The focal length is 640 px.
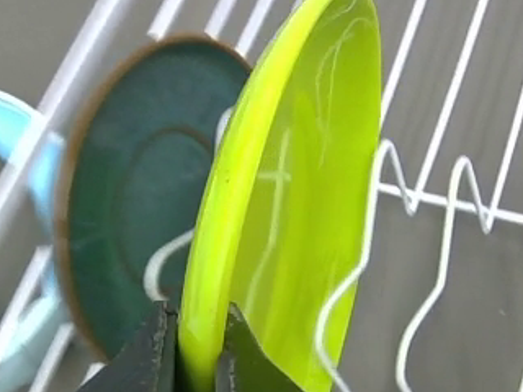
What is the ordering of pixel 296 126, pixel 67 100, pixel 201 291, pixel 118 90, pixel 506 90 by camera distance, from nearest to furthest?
pixel 201 291 → pixel 296 126 → pixel 118 90 → pixel 506 90 → pixel 67 100

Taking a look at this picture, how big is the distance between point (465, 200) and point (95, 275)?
0.584ft

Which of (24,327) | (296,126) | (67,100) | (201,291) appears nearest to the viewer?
(201,291)

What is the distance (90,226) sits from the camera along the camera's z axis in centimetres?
22.6

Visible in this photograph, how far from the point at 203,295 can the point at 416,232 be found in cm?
21.8

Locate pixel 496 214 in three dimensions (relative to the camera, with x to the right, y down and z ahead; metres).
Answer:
(0.106, 0.009, 0.304)

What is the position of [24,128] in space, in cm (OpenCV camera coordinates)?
(-12.5, -3.6, 33.1)

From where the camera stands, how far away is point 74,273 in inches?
8.56

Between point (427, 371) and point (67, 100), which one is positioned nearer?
point (427, 371)

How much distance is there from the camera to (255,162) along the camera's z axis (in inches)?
4.34

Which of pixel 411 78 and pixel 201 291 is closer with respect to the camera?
pixel 201 291

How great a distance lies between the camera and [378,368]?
0.28m

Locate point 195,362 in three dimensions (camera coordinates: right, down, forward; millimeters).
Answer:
(-11, 27, 103)

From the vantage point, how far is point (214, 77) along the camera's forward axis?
26.7cm

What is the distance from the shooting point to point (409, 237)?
0.31m

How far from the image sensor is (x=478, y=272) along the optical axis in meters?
0.29

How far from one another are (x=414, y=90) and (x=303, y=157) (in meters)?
0.17

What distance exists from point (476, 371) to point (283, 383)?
204 mm

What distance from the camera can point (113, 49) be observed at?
399 millimetres

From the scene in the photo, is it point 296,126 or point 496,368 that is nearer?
point 296,126

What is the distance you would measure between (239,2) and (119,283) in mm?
220

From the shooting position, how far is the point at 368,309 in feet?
0.96

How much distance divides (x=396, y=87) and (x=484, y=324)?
0.13m
